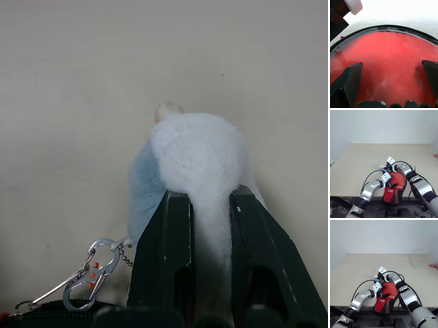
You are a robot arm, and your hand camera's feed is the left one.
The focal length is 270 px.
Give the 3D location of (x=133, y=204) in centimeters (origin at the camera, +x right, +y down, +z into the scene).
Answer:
(-1.2, 1.7, 11.1)

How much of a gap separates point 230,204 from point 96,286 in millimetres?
80

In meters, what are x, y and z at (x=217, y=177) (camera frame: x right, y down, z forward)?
(0.016, 0.004, 0.078)

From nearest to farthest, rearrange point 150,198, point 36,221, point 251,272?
point 251,272, point 150,198, point 36,221

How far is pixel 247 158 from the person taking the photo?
92 millimetres

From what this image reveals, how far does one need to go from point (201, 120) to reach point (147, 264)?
0.171ft

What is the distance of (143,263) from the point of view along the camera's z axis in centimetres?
6.2

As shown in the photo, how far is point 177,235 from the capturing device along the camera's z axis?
64 mm

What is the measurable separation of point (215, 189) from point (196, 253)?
0.018m

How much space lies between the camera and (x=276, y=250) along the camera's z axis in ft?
0.203

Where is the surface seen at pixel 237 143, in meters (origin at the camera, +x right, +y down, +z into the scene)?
(0.024, -0.007, 0.088)

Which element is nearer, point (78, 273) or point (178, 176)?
point (178, 176)

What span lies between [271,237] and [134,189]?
61 millimetres

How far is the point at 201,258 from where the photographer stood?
0.237 feet

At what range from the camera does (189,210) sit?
2.81 inches

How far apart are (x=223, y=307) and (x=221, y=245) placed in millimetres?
17

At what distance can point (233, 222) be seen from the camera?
0.072 meters

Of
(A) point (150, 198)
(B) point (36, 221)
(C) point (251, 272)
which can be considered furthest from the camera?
(B) point (36, 221)

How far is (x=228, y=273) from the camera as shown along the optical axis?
71mm

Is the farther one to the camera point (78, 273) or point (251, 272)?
point (78, 273)

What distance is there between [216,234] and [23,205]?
121mm

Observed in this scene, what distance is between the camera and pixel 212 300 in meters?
0.072
